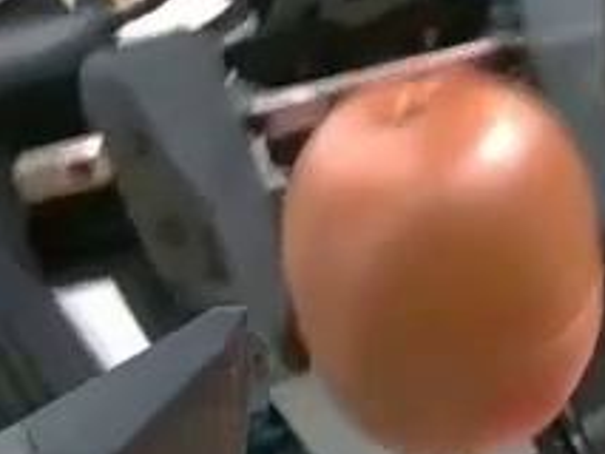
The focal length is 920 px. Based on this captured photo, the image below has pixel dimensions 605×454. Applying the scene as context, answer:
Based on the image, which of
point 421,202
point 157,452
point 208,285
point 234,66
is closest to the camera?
point 157,452

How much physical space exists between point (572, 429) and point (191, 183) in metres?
0.511

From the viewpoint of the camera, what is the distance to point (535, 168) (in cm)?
12.7

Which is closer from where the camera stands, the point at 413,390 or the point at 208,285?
the point at 413,390

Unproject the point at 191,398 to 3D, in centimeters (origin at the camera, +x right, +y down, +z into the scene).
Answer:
(-1.0, 1.6, 8.8)

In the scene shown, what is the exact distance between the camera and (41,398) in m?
0.646

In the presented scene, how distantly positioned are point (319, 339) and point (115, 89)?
0.234 ft

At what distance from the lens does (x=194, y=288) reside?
0.183 m

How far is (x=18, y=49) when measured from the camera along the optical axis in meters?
0.196

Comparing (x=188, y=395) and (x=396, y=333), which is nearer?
(x=188, y=395)

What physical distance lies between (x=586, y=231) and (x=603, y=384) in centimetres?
51.2

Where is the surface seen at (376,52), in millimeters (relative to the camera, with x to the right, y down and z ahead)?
(16, -38, 197)

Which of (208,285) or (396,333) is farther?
(208,285)

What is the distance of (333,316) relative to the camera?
132 mm

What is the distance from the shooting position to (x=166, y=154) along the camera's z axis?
17.6 centimetres

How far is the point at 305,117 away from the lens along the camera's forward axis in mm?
197

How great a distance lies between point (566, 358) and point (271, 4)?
0.106 m

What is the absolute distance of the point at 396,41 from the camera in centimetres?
19.6

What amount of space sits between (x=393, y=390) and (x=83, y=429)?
0.207 feet

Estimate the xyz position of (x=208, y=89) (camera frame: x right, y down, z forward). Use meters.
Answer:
(-0.018, -0.027, 0.182)

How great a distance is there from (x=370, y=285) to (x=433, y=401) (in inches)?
0.78

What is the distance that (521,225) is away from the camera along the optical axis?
0.409ft

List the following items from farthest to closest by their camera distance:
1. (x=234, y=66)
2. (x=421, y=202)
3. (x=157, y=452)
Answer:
(x=234, y=66)
(x=421, y=202)
(x=157, y=452)
